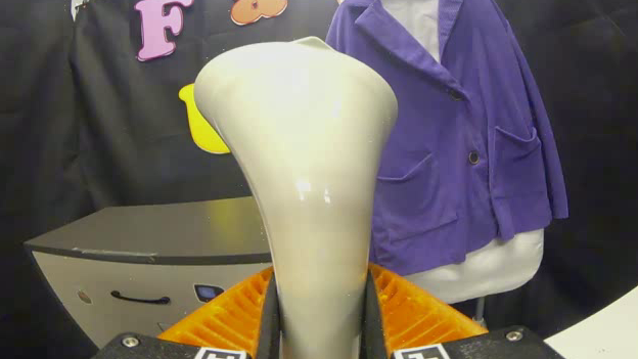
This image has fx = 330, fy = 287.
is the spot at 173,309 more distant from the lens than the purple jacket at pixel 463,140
no

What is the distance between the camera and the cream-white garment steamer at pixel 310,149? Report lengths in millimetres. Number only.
130

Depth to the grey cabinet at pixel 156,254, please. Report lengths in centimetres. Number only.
43.7

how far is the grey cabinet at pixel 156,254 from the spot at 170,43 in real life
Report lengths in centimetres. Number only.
105.0

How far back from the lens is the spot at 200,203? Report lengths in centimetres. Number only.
69.4

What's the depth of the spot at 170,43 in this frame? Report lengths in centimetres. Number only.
111.3

